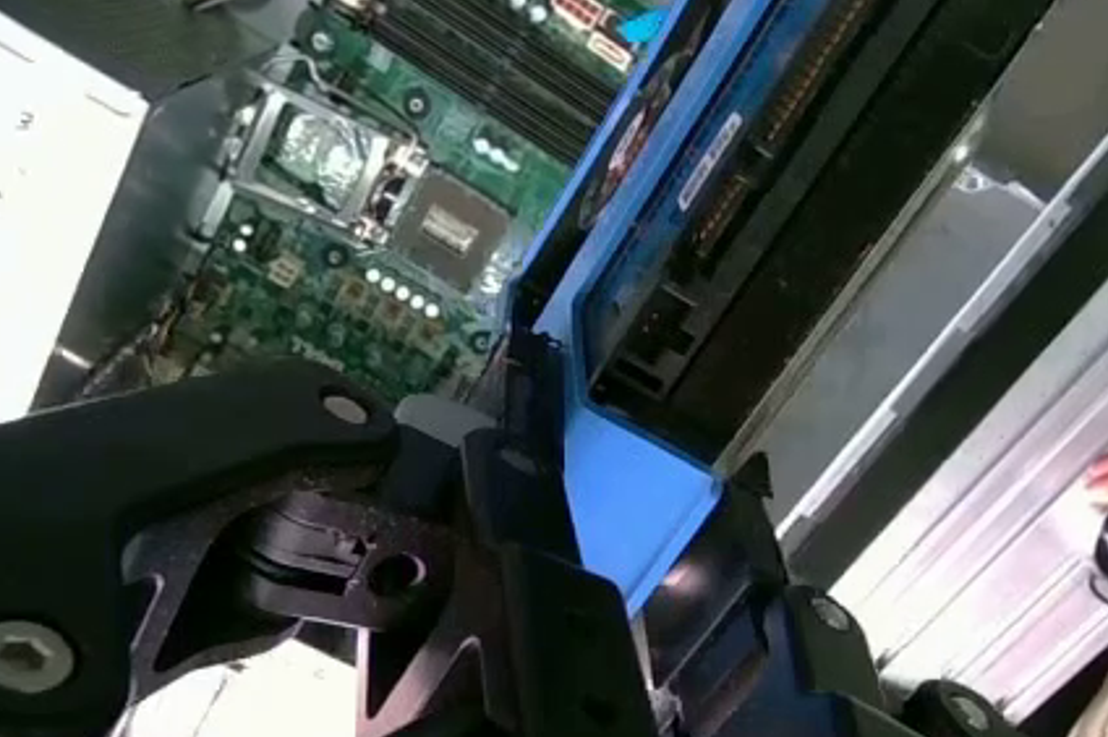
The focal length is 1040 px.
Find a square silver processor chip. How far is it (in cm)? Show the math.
Location: (450, 228)
Edges: (405, 202), (492, 256)
Apparent size = √((492 - 405)² + (256 - 202)²) = 102 px
True size ≈ 4.3 cm
Distance from the camera = focal length · true size / apparent size = 1040 · 4.3 / 102 = 43.8 cm
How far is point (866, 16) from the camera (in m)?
0.129
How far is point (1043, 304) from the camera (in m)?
0.300
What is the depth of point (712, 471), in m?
0.145
